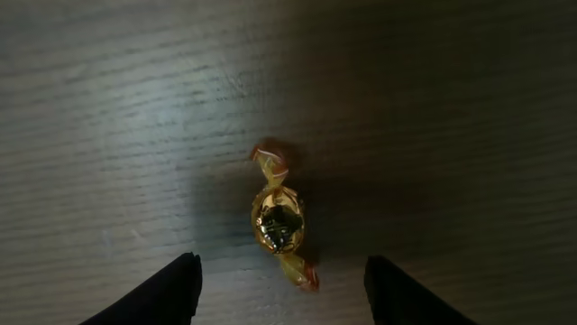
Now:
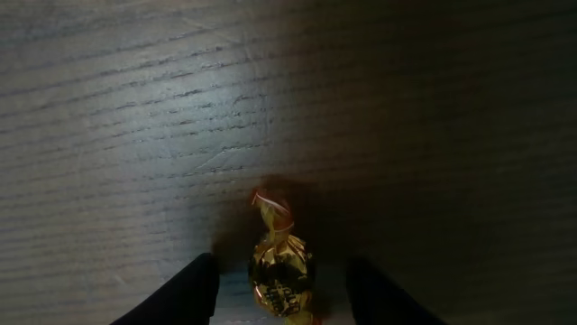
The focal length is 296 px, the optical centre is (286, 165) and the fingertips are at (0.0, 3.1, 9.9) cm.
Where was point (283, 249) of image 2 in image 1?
[280, 195]
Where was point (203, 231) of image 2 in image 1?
[209, 189]
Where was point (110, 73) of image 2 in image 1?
[134, 51]
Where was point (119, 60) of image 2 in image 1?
[142, 40]
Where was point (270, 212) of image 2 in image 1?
[269, 164]
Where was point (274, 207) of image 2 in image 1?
[271, 157]
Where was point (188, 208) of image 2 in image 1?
[197, 168]
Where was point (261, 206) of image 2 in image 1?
[261, 161]
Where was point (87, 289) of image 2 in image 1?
[107, 243]
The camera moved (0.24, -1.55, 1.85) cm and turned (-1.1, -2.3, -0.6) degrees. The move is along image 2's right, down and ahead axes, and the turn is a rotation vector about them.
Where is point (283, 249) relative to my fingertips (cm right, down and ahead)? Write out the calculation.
Same point in image 1: (280, 195)
Lens distortion: small
With the camera's turn undone = (280, 195) rotated by (1.1, 2.3, 0.6) degrees = (292, 189)
Disparity in y = 189 − 249 = -60 px
Pixels from centre = 189 − 165 = 24 px
Depth = (focal length × move down − pixels from centre × move ahead) ÷ disparity = (296 × (-1.55) − 24 × 1.85) ÷ (-60) = (-458.8 − 44.4) ÷ (-60) = -503.2 ÷ (-60) = 8.4 cm
Right of the camera = (x − centre x) × depth ÷ focal length = (283 − 286) × 8.4 ÷ 296 = -0.1 cm
Down from the camera = (y − centre y) × depth ÷ focal length = (249 − 165) × 8.4 ÷ 296 = 2.4 cm
Offset = (right, down, depth) − fingertips = (-0.1, 2.4, 8.4) − (0.0, 3.1, 9.9) = (-0.1, -0.7, -1.5) cm
Between the fingers? maybe
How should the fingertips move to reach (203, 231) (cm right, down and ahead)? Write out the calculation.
Same point in image 1: (209, 189)
Lens distortion: small
With the camera's turn undone = (209, 189) rotated by (1.1, 2.3, 0.6) degrees = (221, 182)
Disparity in y = 182 − 231 = -49 px
Pixels from centre = 182 − 165 = 17 px
Depth = (focal length × move down − pixels from centre × move ahead) ÷ disparity = (296 × (-1.55) − 17 × 1.85) ÷ (-49) = (-458.8 − 31.45) ÷ (-49) = -490.25 ÷ (-49) = 10.0 cm
Right of the camera = (x − centre x) × depth ÷ focal length = (203 − 286) × 10.0 ÷ 296 = -2.8 cm
Down from the camera = (y − centre y) × depth ÷ focal length = (231 − 165) × 10.0 ÷ 296 = 2.2 cm
Offset = (right, down, depth) − fingertips = (-2.8, 2.2, 10.0) − (0.0, 3.1, 9.9) = (-2.8, -0.9, 0.1) cm
Between the fingers? maybe
